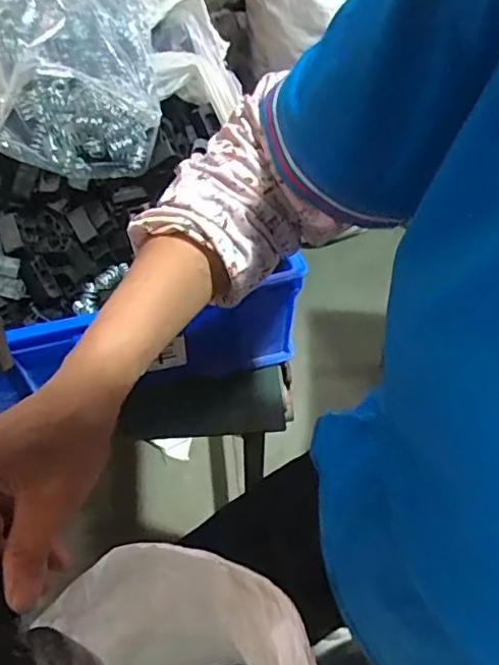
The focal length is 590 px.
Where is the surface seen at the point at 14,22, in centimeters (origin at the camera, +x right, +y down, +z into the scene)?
(-21.7, -28.7, 53.8)

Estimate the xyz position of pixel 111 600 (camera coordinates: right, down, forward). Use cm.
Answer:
(-13.7, 26.6, 57.3)

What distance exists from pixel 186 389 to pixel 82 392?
334 millimetres

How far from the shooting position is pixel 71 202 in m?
0.61

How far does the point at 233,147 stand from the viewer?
0.35 m

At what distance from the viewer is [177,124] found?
651 millimetres

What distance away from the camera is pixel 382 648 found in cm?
41.0

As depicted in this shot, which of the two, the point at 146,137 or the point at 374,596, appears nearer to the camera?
the point at 374,596

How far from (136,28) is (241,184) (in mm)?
350

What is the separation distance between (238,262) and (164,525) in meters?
1.11

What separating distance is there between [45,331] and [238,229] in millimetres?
241

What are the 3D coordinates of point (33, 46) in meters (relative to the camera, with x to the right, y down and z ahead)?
(-0.193, -0.255, 0.519)

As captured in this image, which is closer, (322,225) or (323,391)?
(322,225)

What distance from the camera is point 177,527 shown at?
1339 mm

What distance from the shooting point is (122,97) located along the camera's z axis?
567mm

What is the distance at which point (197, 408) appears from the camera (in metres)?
0.63

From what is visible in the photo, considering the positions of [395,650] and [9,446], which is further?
[395,650]

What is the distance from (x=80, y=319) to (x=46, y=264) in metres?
0.11

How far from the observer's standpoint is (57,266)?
0.60 meters

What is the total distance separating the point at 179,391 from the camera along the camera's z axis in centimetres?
63.2

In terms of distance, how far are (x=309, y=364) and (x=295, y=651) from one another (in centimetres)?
115.5

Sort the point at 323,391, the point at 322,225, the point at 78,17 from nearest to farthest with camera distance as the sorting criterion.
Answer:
the point at 322,225 → the point at 78,17 → the point at 323,391

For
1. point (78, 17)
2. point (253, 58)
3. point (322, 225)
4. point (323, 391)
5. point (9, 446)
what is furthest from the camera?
point (253, 58)
